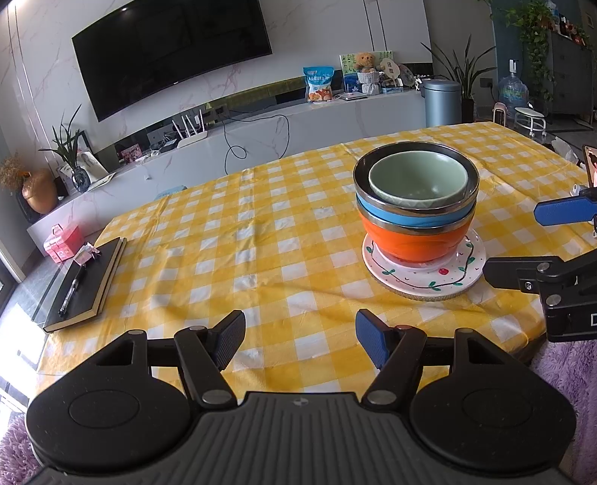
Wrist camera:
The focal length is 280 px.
Q: Range to the spot at pixel (408, 153)? Report lengths in metres.
A: Depth: 0.27 meters.
Q: Say how far the spot at pixel (286, 95) is from the spot at pixel (281, 106). Report lengths in metres.
A: Roughly 0.09 meters.
Q: Give the depth of the spot at pixel (281, 106) relative to the camera. Report lengths in metres.
A: 1.69 meters, roughly.
Q: i need the depth for the spot at pixel (447, 119)
Report lengths in metres.
A: Around 1.42 meters.
Q: Next: depth of the spot at pixel (286, 95) minus depth of the spot at pixel (194, 75). Report lengths in metres.
A: My estimate is 0.29 meters.
